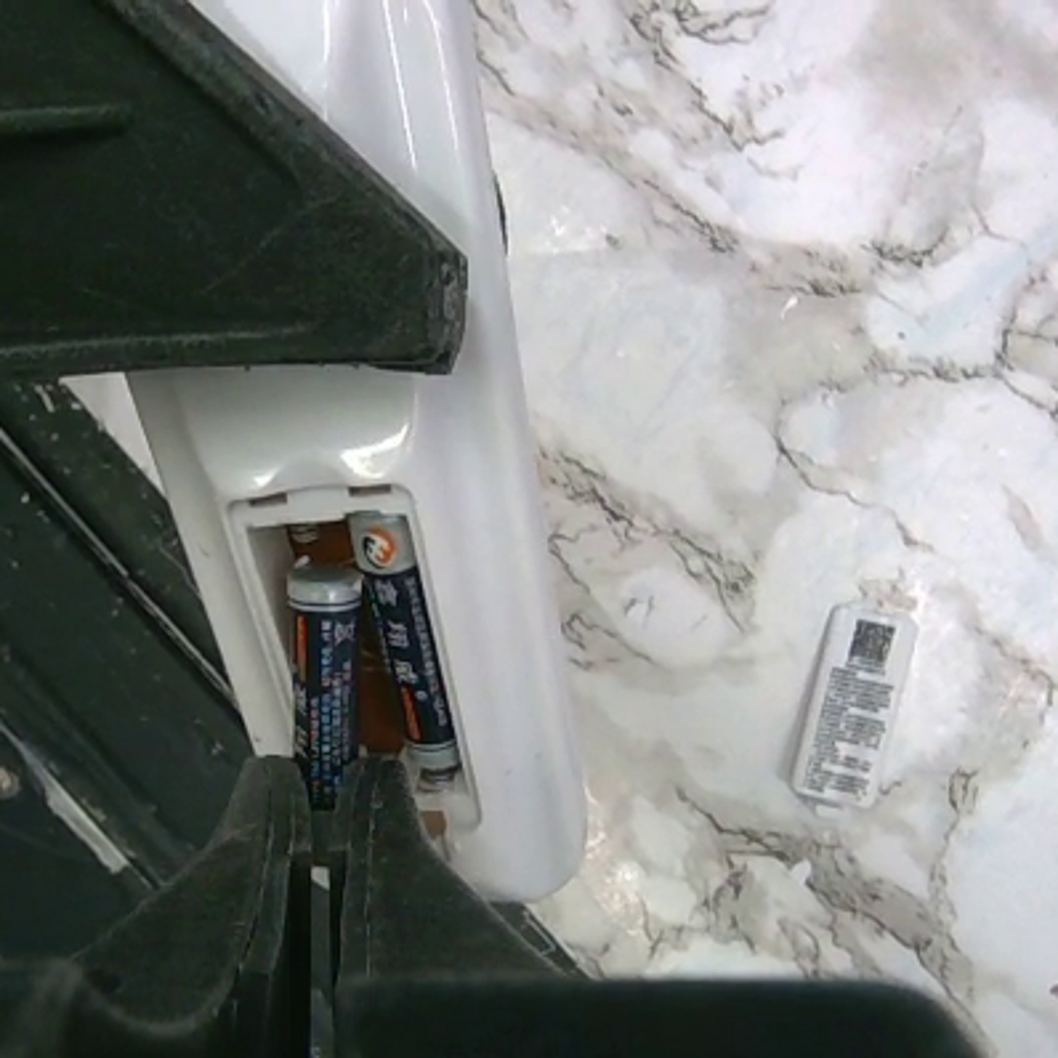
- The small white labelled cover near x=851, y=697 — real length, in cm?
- approximately 6.2 cm
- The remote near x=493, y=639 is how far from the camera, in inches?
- approximately 5.3 in
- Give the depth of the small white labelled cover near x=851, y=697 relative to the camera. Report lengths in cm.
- approximately 29.9 cm
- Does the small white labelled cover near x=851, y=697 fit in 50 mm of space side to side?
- yes
